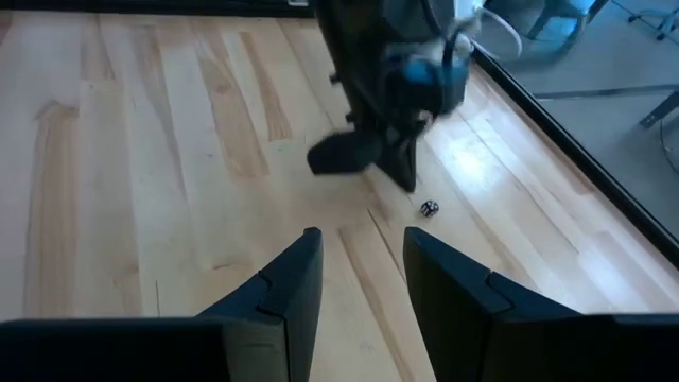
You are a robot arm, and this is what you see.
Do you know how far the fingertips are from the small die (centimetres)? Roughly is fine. 29 cm.
